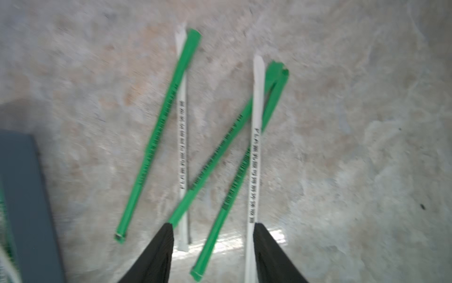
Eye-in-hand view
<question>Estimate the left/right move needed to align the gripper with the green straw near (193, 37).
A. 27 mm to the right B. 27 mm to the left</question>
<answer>B. 27 mm to the left</answer>
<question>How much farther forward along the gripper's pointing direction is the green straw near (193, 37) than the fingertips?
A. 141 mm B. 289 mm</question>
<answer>A. 141 mm</answer>
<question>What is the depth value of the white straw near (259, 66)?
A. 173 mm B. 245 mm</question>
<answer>A. 173 mm</answer>
